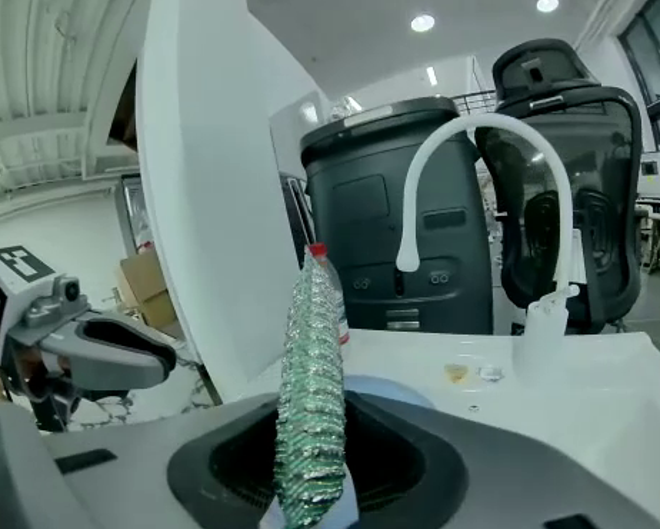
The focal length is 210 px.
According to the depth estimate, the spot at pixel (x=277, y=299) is 49cm from the camera.
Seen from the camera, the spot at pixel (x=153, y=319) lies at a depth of 101cm.
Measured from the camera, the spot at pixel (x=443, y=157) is 53cm away.
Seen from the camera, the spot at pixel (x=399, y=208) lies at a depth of 59cm.
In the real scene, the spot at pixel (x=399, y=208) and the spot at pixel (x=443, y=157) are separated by 19cm, point to point.
